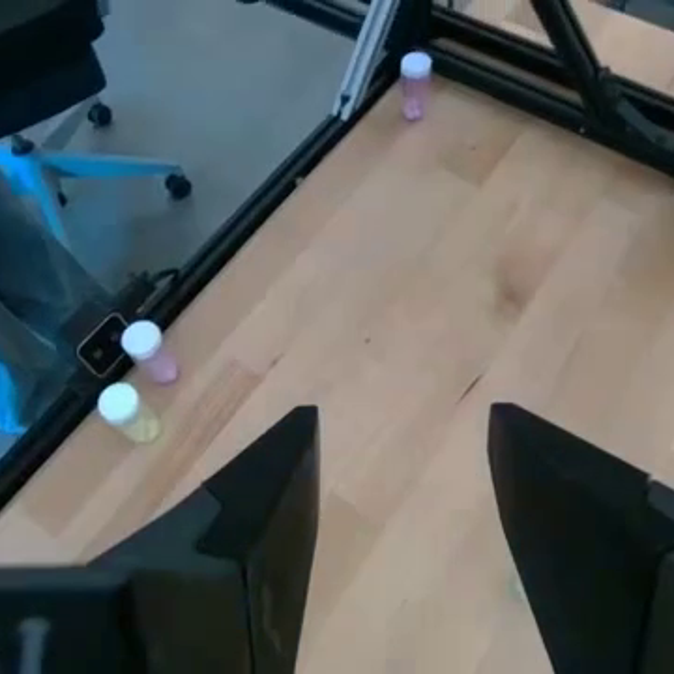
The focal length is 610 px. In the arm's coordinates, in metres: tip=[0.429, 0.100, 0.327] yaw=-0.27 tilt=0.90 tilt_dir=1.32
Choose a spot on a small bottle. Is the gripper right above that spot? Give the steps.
Small bottle: at (141, 336)
Going straight down, the gripper lands at: (384, 619)
Gap right in the picture: about -0.171 m
Gap up in the picture: about 0.178 m
Picture right, in the arm's axes = (cos(yaw), sin(yaw)) = (cos(-0.27), sin(-0.27)) = (0.964, -0.267)
Picture up, in the arm's axes = (-sin(yaw), cos(yaw)) = (0.267, 0.964)
Move = gap right * picture right + gap up * picture up = -0.171 * (0.964, -0.267) + 0.178 * (0.267, 0.964) = (-0.117, 0.217) m
Target = tip + move = (0.429, 0.100) + (-0.117, 0.217) = (0.312, 0.317) m
Distance to move = sqrt((-0.117)^2 + 0.217^2) = 0.247 m
Lined up (within 0.02 m)? 0.247 >= 0.02, so no
